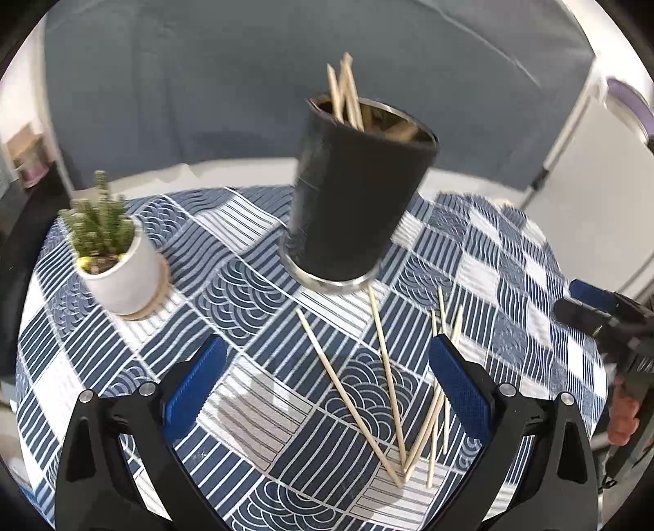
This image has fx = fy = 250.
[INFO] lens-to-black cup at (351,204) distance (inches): 6.9
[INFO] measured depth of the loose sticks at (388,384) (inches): 8.1
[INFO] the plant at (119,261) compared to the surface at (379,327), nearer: plant at (119,261)
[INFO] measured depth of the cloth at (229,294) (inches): 8.9
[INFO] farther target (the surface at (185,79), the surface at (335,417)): surface at (185,79)
